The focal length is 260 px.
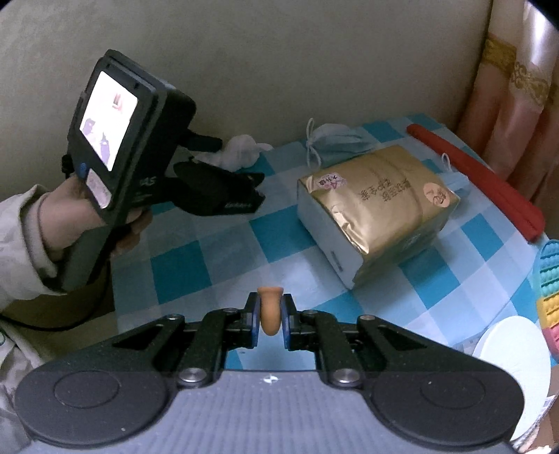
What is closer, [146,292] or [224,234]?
[146,292]

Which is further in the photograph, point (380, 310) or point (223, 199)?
point (380, 310)

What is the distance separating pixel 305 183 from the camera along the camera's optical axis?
215mm

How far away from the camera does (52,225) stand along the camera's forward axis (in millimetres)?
125

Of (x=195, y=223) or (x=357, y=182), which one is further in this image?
(x=195, y=223)

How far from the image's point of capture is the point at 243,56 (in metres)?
0.220

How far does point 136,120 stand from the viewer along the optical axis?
104mm

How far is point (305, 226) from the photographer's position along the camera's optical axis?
251mm

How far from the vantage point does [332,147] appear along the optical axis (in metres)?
0.291

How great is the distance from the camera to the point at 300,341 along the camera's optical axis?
10.0cm

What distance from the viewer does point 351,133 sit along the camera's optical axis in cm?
29.9

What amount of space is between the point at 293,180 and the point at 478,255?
0.771 feet

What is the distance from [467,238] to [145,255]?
35.8cm

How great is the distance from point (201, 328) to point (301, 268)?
0.507 feet

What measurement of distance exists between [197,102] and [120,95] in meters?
0.155

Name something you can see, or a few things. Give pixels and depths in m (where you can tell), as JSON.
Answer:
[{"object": "red strip", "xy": [478, 178], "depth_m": 0.276}, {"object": "gold tissue pack", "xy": [377, 206], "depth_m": 0.192}, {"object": "white lid", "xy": [517, 370]}, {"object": "wall", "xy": [326, 70], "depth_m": 0.267}, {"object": "rainbow pop mat", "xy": [548, 290]}]

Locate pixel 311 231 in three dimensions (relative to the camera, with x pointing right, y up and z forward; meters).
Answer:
(0.036, 0.007, 0.240)

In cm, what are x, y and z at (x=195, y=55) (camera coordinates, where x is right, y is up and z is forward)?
(-7.6, 18.0, 19.9)
